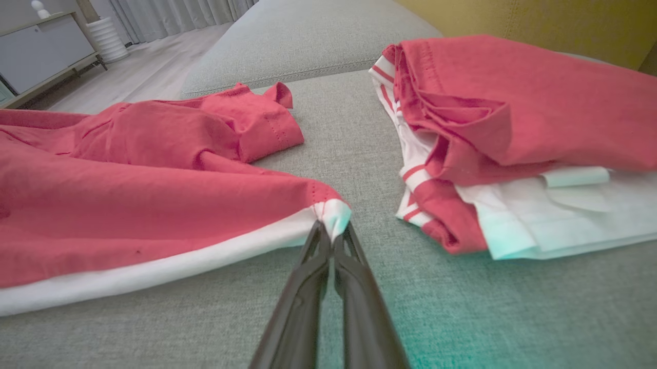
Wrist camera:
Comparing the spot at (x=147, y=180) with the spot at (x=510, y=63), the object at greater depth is the spot at (x=510, y=63).
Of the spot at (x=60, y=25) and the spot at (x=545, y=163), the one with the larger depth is the spot at (x=60, y=25).
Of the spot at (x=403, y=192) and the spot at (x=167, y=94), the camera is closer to the spot at (x=403, y=192).
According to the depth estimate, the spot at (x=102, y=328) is 4.3 in from the camera.
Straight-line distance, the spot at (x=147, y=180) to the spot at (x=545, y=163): 7.5 in.
